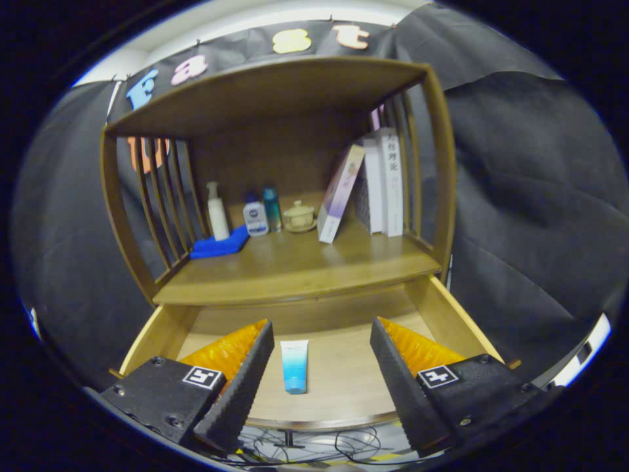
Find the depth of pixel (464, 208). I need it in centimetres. 76 cm
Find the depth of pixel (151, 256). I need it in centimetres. 91 cm
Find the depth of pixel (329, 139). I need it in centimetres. 55 cm
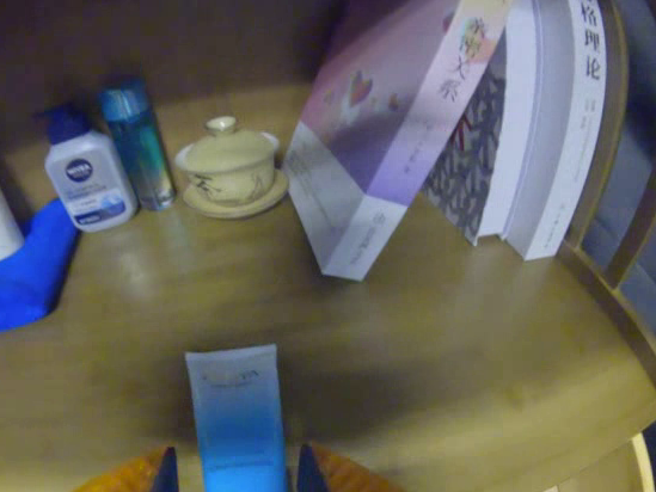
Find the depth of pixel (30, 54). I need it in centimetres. 21 cm
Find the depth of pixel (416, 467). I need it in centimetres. 15 cm
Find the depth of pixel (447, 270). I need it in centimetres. 26 cm
